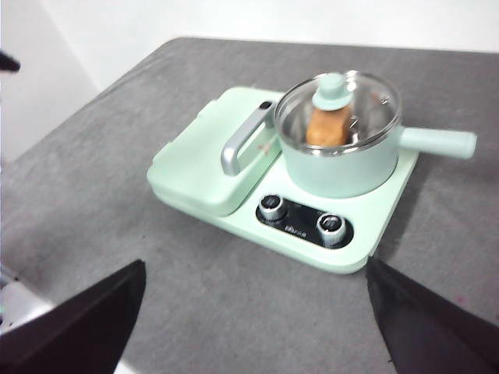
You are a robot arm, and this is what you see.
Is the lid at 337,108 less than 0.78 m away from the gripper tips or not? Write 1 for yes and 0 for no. 1
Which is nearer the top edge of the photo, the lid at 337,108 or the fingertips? the lid at 337,108
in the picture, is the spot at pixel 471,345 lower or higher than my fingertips lower
